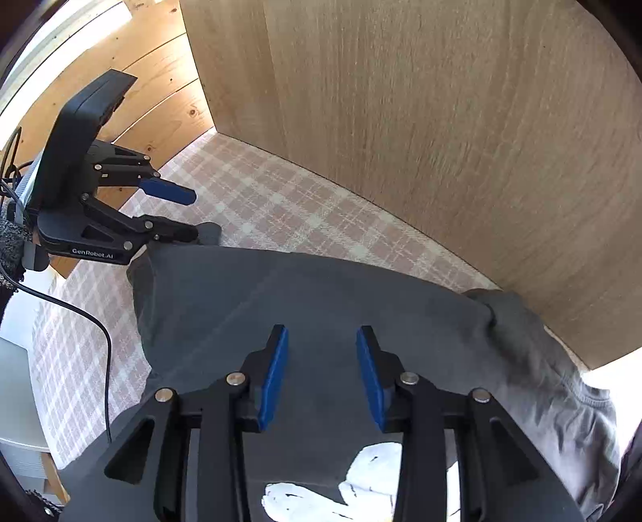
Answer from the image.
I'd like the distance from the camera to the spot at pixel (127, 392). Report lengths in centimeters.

15.5 cm.

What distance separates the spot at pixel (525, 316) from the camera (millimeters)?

Roughly 122 mm from the viewpoint.

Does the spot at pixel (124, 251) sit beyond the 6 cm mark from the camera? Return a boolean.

True

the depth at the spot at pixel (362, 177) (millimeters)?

It's roughly 189 mm from the lens.

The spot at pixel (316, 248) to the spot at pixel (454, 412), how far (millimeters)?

It's about 153 mm.

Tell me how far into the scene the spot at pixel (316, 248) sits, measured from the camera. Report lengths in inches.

I'd say 7.6 in.

